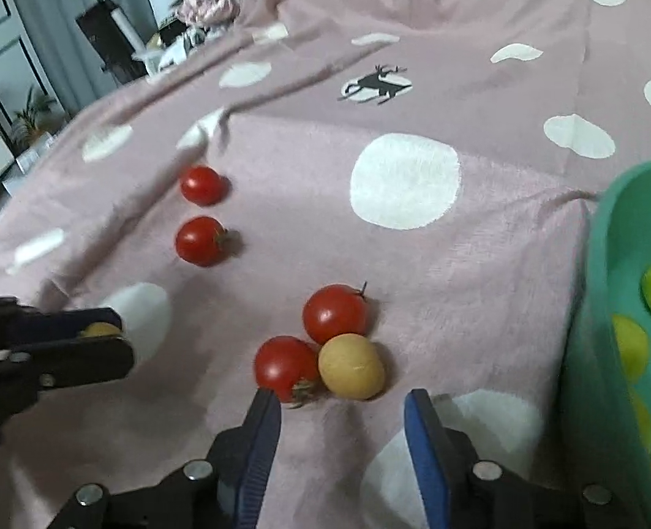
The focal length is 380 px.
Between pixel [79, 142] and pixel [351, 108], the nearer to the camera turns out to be pixel [351, 108].
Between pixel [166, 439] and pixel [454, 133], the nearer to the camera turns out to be pixel [166, 439].
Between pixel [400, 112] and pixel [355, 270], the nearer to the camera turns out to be pixel [355, 270].
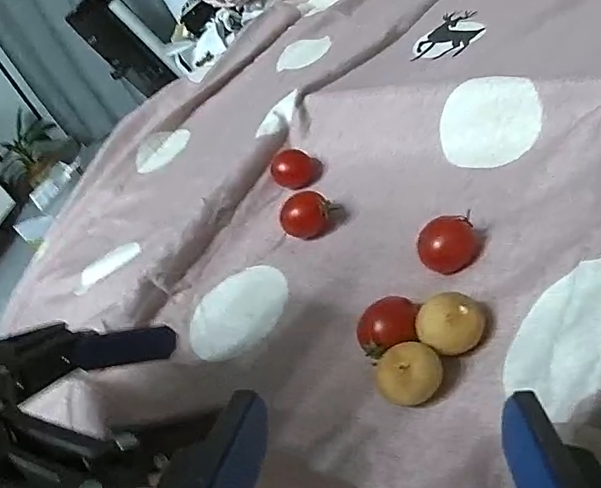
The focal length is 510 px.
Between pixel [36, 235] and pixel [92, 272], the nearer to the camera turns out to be pixel [92, 272].
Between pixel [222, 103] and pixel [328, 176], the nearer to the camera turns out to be pixel [328, 176].
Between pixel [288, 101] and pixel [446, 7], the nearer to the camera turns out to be pixel [288, 101].
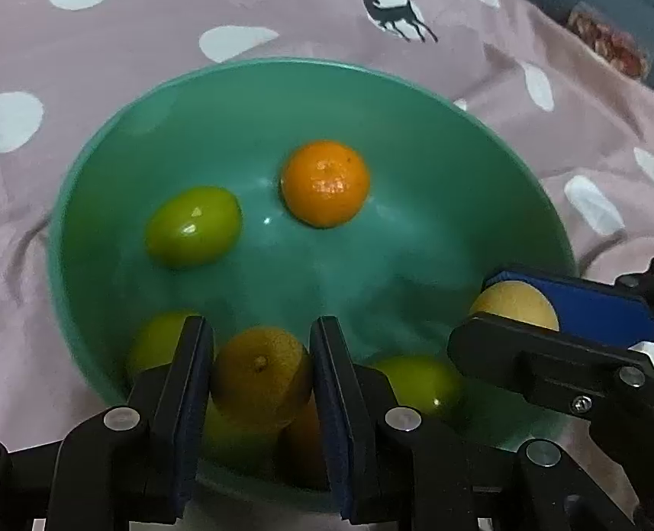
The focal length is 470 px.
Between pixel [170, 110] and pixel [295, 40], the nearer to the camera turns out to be pixel [170, 110].
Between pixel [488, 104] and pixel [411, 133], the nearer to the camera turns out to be pixel [411, 133].
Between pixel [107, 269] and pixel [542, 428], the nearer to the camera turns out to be pixel [542, 428].
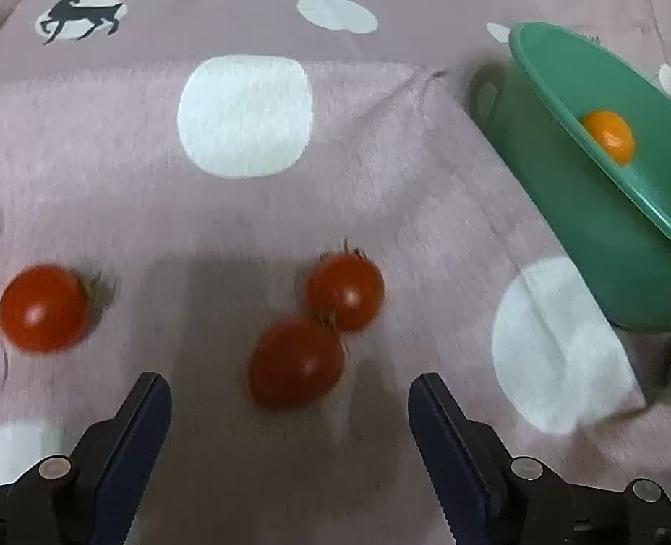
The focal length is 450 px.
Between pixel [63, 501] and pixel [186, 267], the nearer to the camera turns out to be pixel [63, 501].
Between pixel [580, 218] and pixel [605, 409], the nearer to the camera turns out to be pixel [605, 409].
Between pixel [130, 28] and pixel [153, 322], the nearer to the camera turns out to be pixel [153, 322].
